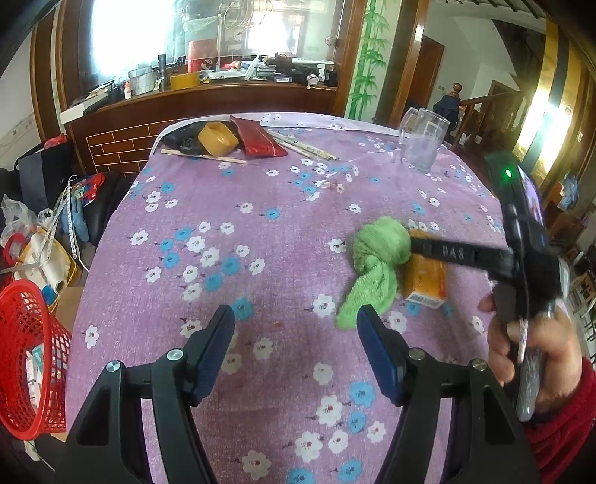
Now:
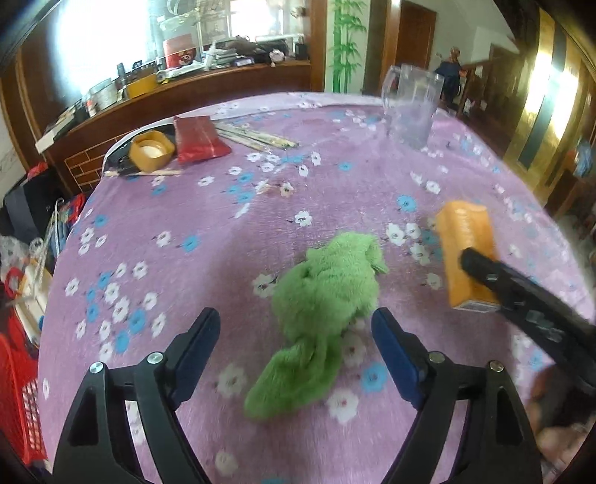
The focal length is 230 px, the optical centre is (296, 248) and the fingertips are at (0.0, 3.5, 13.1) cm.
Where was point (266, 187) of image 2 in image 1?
[328, 184]
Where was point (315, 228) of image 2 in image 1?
[363, 215]
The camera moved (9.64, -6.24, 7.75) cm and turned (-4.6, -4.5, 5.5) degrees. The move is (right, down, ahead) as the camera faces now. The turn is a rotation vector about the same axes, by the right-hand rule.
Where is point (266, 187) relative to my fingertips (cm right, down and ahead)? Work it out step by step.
In image 1: (328, 184)
Lens distortion: small
Corrected for the turn = (328, 184) rotated by (4.6, 4.5, -5.5) degrees = (340, 159)
Shift in x = 340 - 266 = 74 px
Pixels from centre = 340 - 296 = 44 px
Depth = (focal length · move right - pixels from centre · move ahead) / shift = (230 · 9.64 - 44 · 7.75) / 74 = (2217.2 - 341) / 74 = 1876.2 / 74 = 25.4 cm
Right of the camera ≈ -3.4 cm
Down from the camera ≈ -7.0 cm
From the fingertips = (right, down, depth) - fingertips = (-3.4, -7.0, 25.4) - (0.0, 3.5, 13.1) = (-3.4, -10.5, 12.3) cm
Would the fingertips close on that exact spot? no
